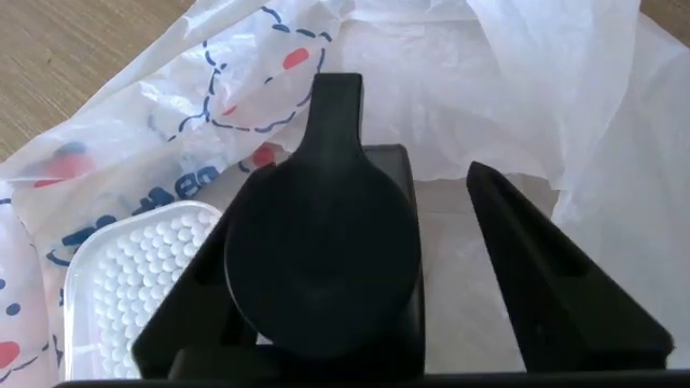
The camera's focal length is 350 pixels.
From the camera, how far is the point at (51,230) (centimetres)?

15.6 cm

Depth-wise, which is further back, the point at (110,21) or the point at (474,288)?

the point at (110,21)

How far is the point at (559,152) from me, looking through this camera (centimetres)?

11.0 cm

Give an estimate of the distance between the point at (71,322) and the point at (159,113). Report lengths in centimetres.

9.4 cm

